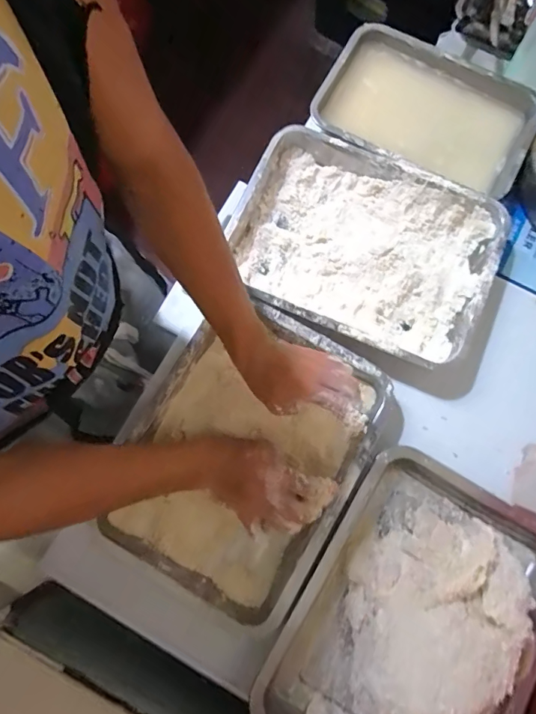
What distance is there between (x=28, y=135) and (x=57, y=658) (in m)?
0.513

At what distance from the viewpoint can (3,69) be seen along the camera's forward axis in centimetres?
20.4

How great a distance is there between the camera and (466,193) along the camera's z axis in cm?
58.6

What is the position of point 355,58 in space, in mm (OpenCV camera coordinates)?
(136, -465, 657)

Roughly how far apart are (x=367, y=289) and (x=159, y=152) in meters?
0.328

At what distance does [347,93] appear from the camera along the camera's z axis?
658 mm

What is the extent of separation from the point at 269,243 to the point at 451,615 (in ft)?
1.626

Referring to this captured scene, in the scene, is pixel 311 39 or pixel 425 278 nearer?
pixel 425 278

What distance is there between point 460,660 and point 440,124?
69.6 cm

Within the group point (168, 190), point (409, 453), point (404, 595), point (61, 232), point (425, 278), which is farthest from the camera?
point (425, 278)

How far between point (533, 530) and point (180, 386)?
0.458 metres

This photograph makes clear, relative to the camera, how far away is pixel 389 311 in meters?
0.581

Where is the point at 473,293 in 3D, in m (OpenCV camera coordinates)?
(0.273, -0.085, 0.560)

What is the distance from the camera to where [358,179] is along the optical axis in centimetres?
61.6

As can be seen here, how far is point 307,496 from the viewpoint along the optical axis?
0.480 metres

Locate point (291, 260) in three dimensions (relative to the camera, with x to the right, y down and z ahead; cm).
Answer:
(3.4, -14.0, 61.2)

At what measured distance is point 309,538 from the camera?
498 millimetres

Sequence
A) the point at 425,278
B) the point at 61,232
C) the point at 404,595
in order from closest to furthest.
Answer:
1. the point at 61,232
2. the point at 404,595
3. the point at 425,278

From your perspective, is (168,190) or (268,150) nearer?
(168,190)

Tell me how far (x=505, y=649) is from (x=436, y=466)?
0.601 feet

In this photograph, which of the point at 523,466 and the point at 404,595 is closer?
the point at 404,595

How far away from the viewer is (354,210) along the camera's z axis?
0.613 m

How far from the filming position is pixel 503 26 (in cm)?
81.0
